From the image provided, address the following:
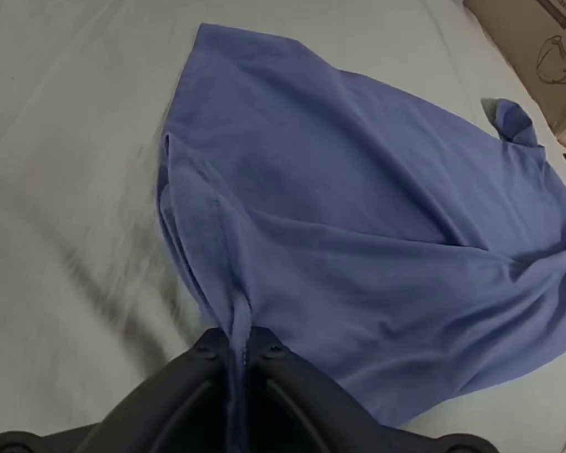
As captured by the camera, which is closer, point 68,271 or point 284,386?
point 284,386

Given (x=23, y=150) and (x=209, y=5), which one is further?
(x=209, y=5)

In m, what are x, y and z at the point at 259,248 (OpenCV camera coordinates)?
(-0.015, 0.014, 0.196)

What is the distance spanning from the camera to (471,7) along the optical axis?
2.522ft

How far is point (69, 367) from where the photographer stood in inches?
5.60

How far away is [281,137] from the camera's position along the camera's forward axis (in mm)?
242

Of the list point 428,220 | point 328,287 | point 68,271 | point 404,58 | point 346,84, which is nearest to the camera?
point 68,271

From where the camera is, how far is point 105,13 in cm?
25.5

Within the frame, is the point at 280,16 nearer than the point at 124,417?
No

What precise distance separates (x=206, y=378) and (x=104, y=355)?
0.114m

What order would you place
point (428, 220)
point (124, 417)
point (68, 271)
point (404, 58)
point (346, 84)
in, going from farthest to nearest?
point (404, 58) > point (346, 84) > point (428, 220) > point (68, 271) > point (124, 417)

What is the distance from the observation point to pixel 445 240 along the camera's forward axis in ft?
0.842

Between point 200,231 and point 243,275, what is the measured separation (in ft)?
0.123

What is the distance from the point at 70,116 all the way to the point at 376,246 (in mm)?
257

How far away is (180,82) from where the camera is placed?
0.794ft

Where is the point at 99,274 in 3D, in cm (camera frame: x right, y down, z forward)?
(-11.1, 3.2, 16.9)

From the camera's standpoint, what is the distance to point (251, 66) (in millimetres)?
260

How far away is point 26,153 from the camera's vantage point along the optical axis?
176mm

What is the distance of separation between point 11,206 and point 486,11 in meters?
1.204

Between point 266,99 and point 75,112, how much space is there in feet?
0.529

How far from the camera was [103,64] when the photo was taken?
0.228 metres

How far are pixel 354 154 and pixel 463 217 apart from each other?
0.123 metres

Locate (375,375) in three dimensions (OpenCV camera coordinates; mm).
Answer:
(64, 99, 192)
